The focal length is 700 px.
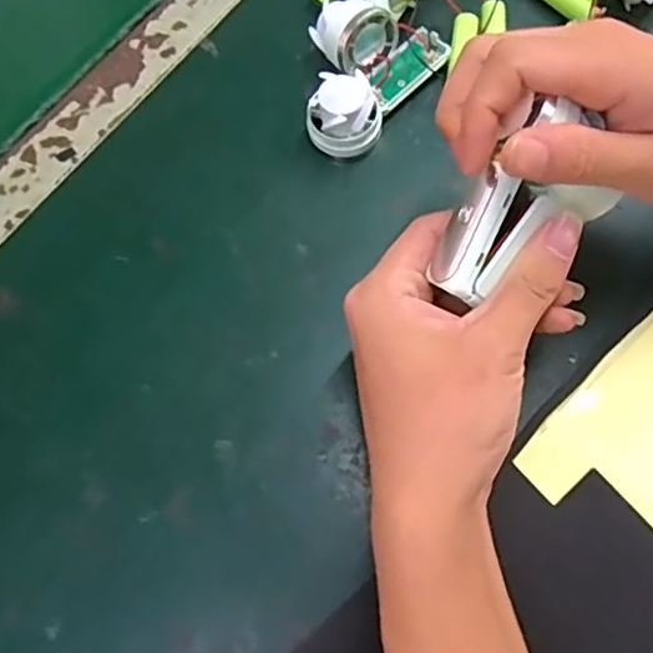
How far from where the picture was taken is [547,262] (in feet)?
0.880

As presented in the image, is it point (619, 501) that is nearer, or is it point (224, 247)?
point (619, 501)

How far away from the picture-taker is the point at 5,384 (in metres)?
0.350

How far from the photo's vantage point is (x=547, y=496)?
30.9 cm

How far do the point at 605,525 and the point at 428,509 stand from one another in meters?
0.102

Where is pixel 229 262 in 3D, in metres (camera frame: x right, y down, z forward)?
(-0.050, -0.034, 0.362)

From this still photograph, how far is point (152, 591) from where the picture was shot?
31.7cm

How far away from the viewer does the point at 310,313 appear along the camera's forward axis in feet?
1.150

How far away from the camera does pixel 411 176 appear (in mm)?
379

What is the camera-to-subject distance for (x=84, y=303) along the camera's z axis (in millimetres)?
361

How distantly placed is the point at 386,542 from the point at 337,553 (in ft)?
0.198

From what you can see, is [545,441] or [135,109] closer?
[545,441]

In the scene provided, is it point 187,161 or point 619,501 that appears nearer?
point 619,501

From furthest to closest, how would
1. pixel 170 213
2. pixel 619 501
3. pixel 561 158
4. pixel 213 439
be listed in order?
pixel 170 213, pixel 213 439, pixel 619 501, pixel 561 158

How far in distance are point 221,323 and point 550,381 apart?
0.163m

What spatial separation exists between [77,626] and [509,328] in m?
0.221

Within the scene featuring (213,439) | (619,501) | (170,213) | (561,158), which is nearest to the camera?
(561,158)

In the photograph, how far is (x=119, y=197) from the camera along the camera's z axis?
1.243ft

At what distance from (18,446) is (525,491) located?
23.7cm

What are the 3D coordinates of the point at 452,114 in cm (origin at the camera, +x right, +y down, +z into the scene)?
(5.2, -8.7, 27.7)

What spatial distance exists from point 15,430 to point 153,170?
15.1 centimetres

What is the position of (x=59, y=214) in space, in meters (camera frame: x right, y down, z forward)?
(-0.144, -0.061, 0.378)

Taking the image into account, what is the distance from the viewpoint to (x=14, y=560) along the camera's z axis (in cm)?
32.9
